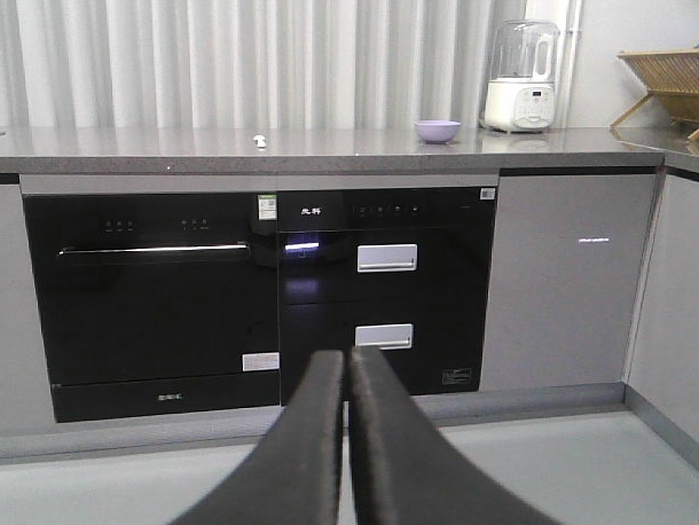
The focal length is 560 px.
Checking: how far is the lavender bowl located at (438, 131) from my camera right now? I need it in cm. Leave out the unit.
157
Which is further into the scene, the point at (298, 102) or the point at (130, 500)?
point at (298, 102)
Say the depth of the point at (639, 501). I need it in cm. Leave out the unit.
144
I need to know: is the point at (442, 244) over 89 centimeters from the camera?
Yep
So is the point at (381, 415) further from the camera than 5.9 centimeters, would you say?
Yep
